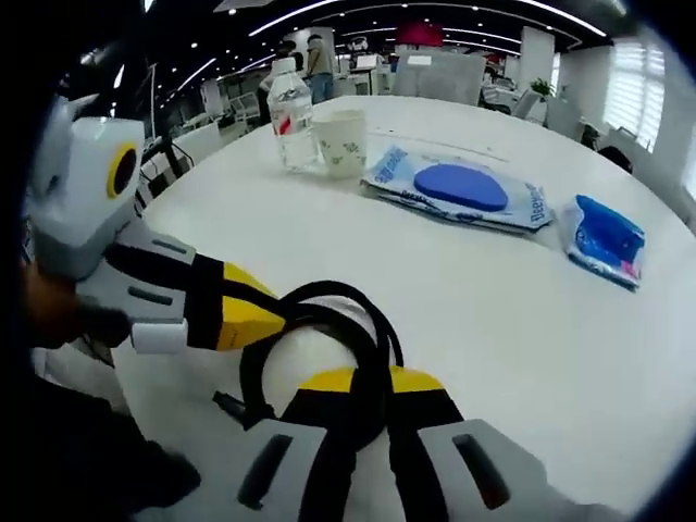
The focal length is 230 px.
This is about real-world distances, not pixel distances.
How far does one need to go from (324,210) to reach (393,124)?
0.366m

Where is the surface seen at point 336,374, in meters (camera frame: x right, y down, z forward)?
(-0.014, 0.051, 0.098)

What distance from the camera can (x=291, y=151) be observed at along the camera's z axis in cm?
29.7

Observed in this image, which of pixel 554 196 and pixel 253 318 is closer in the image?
pixel 253 318

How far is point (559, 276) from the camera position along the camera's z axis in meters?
0.167

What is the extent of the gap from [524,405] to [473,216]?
178 mm

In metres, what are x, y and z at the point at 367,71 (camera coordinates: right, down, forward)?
(0.007, -3.063, 2.673)

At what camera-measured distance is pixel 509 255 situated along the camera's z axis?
0.189 metres

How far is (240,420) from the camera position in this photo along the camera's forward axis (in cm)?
11.0

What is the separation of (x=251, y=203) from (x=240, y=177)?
0.122m

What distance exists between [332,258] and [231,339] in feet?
0.380

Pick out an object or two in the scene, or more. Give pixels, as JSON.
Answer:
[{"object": "cable", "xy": [327, 287]}]

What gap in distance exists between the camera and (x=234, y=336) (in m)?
0.108

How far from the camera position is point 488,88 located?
63.49 inches

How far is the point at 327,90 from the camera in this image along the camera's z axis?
265.6cm

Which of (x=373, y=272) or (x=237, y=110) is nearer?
(x=373, y=272)

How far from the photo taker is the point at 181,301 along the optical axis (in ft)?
0.297

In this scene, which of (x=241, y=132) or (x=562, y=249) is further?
(x=241, y=132)
